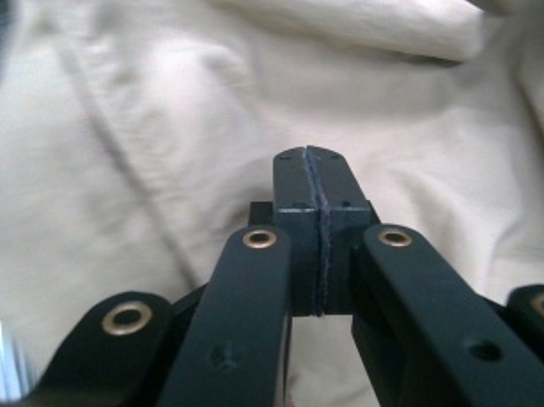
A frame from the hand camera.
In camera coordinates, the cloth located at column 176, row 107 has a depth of 7.0 inches.
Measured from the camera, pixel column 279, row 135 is 7.2 inches away.
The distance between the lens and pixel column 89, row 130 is 7.4 inches.
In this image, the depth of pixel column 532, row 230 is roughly 6.7 inches.
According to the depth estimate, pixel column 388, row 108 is 7.2 inches from the camera.
